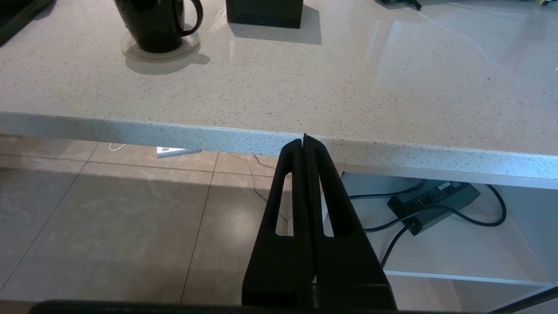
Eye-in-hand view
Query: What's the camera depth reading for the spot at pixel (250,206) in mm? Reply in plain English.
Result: The spot at pixel (250,206) sits about 1262mm away.
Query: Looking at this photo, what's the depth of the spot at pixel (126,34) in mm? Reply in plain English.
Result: Somewhere near 421mm.
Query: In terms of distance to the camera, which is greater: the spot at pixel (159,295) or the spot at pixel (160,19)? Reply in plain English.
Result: The spot at pixel (159,295) is further.
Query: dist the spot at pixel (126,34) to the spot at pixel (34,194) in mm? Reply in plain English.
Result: They're about 1244mm apart.
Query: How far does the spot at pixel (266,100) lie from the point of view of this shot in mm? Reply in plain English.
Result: The depth is 340mm.
